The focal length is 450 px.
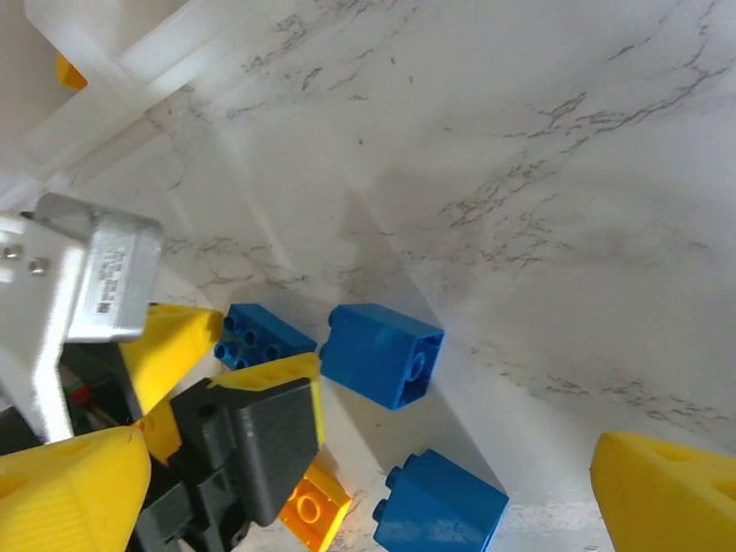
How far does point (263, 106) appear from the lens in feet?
0.838

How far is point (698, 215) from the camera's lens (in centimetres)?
15.4

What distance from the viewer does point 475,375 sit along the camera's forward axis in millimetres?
192

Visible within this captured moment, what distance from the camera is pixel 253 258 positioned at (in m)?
0.258

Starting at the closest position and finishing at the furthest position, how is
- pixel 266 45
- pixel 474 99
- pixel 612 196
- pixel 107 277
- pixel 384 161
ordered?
1. pixel 107 277
2. pixel 612 196
3. pixel 474 99
4. pixel 384 161
5. pixel 266 45

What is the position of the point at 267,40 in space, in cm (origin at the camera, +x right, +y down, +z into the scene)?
(-5.7, -13.6, 25.5)

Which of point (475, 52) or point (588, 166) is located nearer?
point (588, 166)

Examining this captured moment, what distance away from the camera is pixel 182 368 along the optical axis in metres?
0.236

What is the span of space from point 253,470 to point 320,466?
0.079 metres

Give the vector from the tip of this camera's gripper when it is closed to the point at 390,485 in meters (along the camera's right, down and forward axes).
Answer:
(0.008, 0.046, 0.087)

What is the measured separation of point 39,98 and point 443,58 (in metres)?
0.308

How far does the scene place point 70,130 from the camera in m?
0.287

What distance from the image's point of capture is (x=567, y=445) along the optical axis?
17.4 centimetres

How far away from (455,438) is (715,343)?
103 millimetres

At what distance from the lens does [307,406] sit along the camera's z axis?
0.176 meters

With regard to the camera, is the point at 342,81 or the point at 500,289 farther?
the point at 342,81

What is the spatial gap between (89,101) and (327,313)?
0.196 m

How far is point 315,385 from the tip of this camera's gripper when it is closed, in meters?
0.089

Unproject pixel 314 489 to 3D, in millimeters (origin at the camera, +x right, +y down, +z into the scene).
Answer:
(-26, 103, 220)

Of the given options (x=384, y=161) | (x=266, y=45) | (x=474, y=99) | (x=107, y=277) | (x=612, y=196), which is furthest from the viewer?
(x=266, y=45)

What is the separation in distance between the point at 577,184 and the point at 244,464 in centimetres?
16.1

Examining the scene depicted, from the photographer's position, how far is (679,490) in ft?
0.226

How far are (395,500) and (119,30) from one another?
28.7 cm

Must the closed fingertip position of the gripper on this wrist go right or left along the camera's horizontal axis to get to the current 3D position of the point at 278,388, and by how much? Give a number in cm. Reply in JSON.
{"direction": "left", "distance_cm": 3.4}

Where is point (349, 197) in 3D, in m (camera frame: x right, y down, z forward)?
(-0.009, -0.041, 0.226)

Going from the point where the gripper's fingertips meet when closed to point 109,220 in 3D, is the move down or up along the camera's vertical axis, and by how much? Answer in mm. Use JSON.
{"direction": "up", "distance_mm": 54}

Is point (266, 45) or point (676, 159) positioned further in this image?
point (266, 45)
